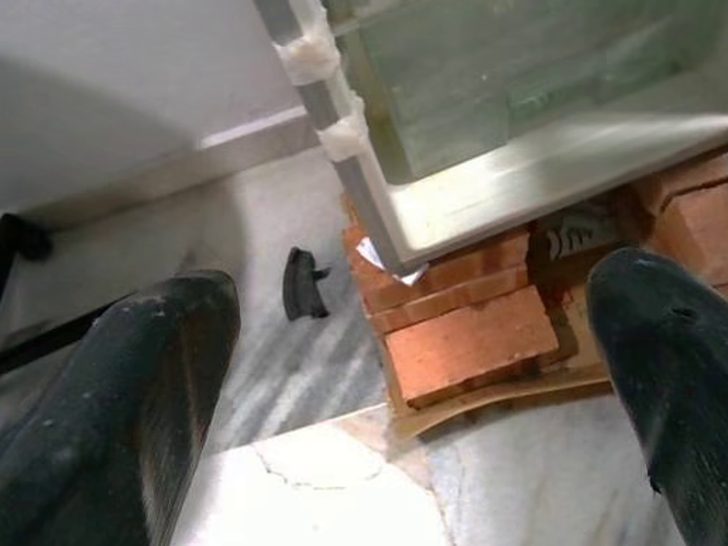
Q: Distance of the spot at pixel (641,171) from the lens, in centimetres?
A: Roughly 59.4 centimetres.
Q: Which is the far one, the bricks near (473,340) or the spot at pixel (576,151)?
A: The farther one is the bricks near (473,340).
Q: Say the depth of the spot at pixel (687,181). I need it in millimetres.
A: Depth: 617 millimetres.
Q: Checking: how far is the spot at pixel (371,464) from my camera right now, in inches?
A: It's roughly 30.3 inches from the lens.
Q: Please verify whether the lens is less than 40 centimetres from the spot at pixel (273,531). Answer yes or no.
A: no
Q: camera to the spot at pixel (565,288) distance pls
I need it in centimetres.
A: Roughly 78.7 centimetres from the viewpoint.
